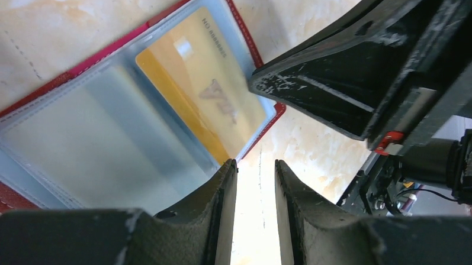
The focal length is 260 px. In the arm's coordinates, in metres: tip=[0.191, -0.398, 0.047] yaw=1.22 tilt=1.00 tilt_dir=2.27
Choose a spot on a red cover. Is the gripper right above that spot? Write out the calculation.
Red cover: pixel (13, 201)
Spot straight below the gripper: (223, 158)
Offset right in the picture ≈ -0.108 m
Offset up in the picture ≈ -0.009 m
Picture right, in the arm's axes = (cos(yaw), sin(yaw)) = (cos(1.22), sin(1.22)) = (0.344, 0.939)
Picture up, in the arm's axes = (-sin(yaw), cos(yaw)) = (-0.939, 0.344)
Move = offset right × picture right + offset up × picture up = -0.108 × (0.344, 0.939) + (-0.009) × (-0.939, 0.344) = (-0.029, -0.105) m
New position = tip + move = (0.191, -0.398) + (-0.029, -0.105) = (0.162, -0.503) m
Length of the move = √((-0.029)² + (-0.105)²) = 0.109 m
Lined up (within 0.02 m)? 0.109 ≥ 0.02, so no
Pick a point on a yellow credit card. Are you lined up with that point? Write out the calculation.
Yellow credit card: pixel (189, 65)
Spot straight below the gripper: (223, 158)
Offset right in the picture ≈ -0.031 m
Offset up in the picture ≈ 0.058 m
Picture right, in the arm's axes = (cos(yaw), sin(yaw)) = (cos(1.22), sin(1.22)) = (0.344, 0.939)
Picture up, in the arm's axes = (-sin(yaw), cos(yaw)) = (-0.939, 0.344)
Move = offset right × picture right + offset up × picture up = -0.031 × (0.344, 0.939) + 0.058 × (-0.939, 0.344) = (-0.065, -0.009) m
New position = tip + move = (0.191, -0.398) + (-0.065, -0.009) = (0.126, -0.407) m
Length of the move = √((-0.065)² + (-0.009)²) = 0.066 m
Lined up (within 0.02 m)? 0.066 ≥ 0.02, so no
